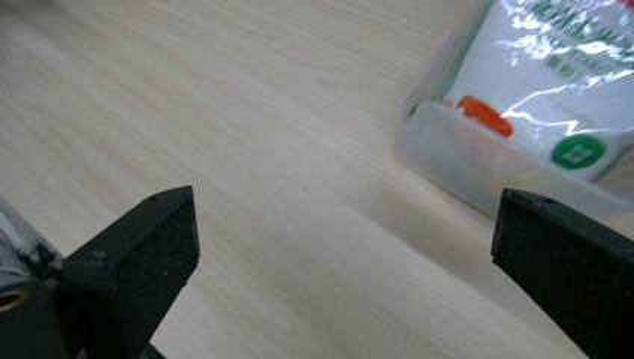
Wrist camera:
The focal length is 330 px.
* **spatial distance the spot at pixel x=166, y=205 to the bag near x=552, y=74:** 22.5 cm
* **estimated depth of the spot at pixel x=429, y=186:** 25.7 cm
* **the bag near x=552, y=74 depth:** 19.6 cm
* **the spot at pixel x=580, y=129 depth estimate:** 19.0 cm
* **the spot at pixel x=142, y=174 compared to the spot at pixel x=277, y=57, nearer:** the spot at pixel x=142, y=174
